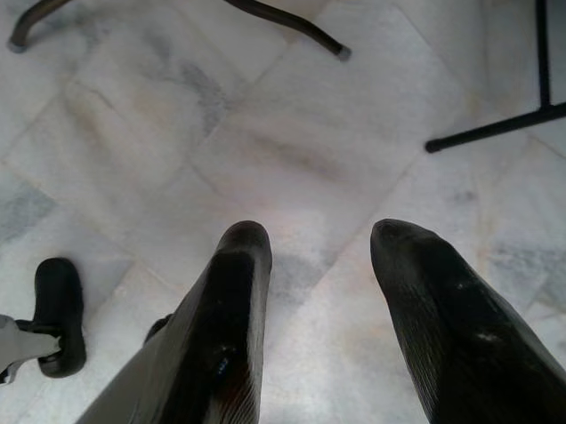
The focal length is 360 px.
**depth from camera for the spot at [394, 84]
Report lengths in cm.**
74.1 cm

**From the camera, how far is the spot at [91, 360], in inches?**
24.8 in

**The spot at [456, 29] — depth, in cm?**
80.0 cm

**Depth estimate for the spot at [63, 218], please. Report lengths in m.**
0.661 m

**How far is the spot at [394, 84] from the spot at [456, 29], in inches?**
8.8 in

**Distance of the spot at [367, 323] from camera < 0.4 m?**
nope

